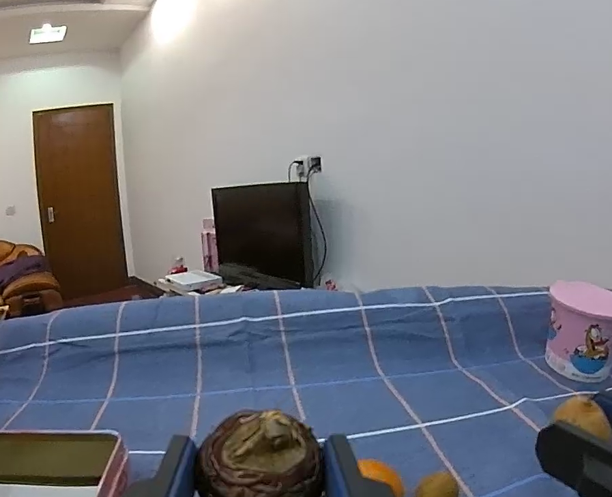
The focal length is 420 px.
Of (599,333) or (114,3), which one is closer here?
(599,333)

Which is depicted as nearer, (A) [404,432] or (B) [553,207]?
(A) [404,432]

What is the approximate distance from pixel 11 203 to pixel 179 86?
2121 mm

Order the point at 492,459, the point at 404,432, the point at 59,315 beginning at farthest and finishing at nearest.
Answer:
the point at 59,315 → the point at 404,432 → the point at 492,459

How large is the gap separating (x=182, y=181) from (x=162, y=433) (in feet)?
9.308

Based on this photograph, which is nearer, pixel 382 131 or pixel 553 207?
pixel 553 207

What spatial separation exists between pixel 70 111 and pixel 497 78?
4066 mm

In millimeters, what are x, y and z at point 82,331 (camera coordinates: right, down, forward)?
(-246, 84, 407)

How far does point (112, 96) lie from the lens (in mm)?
3993

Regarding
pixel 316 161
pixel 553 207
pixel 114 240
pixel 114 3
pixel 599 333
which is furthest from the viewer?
pixel 114 240

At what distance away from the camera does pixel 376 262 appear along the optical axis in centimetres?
158.4

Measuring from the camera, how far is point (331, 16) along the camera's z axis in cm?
157.3

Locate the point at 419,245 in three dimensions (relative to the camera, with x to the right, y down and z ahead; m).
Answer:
(0.391, -0.020, 1.415)

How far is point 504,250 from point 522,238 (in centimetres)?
7.2

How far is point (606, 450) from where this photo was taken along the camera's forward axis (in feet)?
0.282

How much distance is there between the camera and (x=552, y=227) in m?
1.015

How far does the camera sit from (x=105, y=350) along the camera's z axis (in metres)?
0.395

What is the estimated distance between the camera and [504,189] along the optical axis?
3.703ft

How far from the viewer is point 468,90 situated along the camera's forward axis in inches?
46.18

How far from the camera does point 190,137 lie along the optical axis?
2.755m

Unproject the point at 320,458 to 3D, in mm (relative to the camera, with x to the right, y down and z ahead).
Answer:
(5, 57, 104)

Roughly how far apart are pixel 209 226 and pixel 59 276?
233.9 cm

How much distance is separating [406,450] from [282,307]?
220 millimetres
